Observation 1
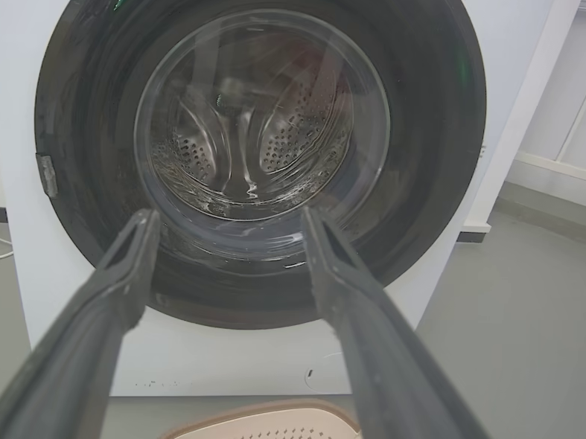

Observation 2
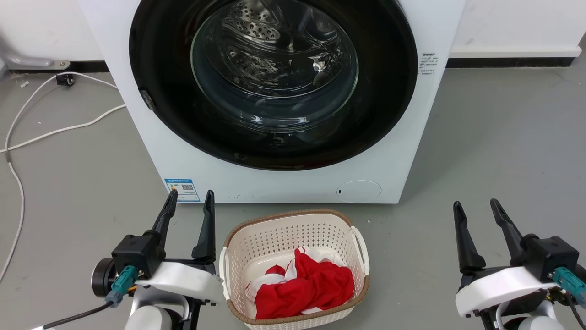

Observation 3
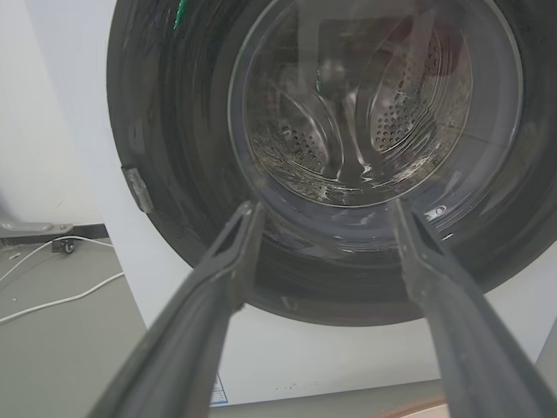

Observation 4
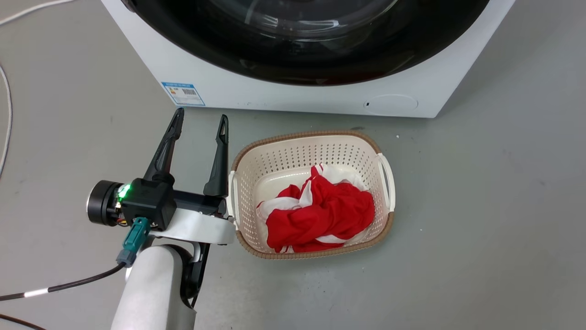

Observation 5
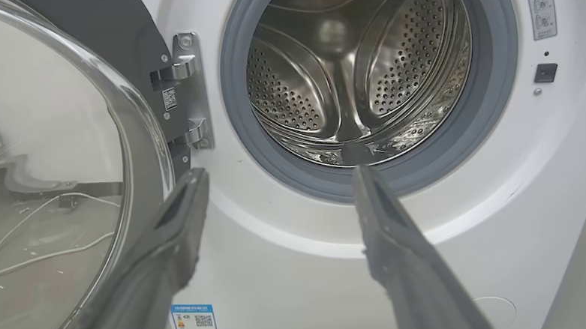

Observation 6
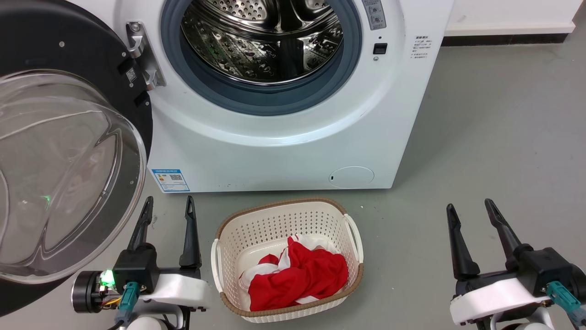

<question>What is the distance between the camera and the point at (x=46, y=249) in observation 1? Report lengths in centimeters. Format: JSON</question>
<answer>{"estimate_cm": 42.8}</answer>
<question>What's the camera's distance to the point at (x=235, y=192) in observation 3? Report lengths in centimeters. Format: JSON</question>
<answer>{"estimate_cm": 37.0}</answer>
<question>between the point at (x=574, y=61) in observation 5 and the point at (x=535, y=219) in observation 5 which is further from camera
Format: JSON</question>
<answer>{"estimate": "point at (x=535, y=219) in observation 5"}</answer>
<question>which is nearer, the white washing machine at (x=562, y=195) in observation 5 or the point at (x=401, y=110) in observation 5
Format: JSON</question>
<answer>{"estimate": "white washing machine at (x=562, y=195) in observation 5"}</answer>
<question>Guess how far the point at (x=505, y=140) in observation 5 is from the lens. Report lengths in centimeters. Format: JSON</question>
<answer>{"estimate_cm": 46.2}</answer>
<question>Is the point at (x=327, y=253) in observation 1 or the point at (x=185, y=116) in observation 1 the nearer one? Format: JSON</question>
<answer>{"estimate": "point at (x=327, y=253) in observation 1"}</answer>
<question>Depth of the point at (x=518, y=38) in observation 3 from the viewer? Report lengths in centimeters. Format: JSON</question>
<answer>{"estimate_cm": 26.7}</answer>
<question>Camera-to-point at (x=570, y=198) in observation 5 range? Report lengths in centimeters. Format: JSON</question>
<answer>{"estimate_cm": 47.8}</answer>
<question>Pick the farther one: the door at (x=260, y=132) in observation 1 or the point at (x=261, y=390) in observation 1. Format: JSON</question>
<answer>{"estimate": "point at (x=261, y=390) in observation 1"}</answer>
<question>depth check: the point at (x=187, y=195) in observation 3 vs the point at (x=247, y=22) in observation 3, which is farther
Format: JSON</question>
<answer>{"estimate": "point at (x=187, y=195) in observation 3"}</answer>
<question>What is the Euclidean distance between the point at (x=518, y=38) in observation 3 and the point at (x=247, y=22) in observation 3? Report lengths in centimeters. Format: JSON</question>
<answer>{"estimate_cm": 25.0}</answer>
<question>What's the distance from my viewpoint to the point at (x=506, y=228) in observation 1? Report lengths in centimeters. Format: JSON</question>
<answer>{"estimate_cm": 153.2}</answer>
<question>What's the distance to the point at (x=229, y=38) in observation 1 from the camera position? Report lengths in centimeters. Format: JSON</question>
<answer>{"estimate_cm": 37.8}</answer>
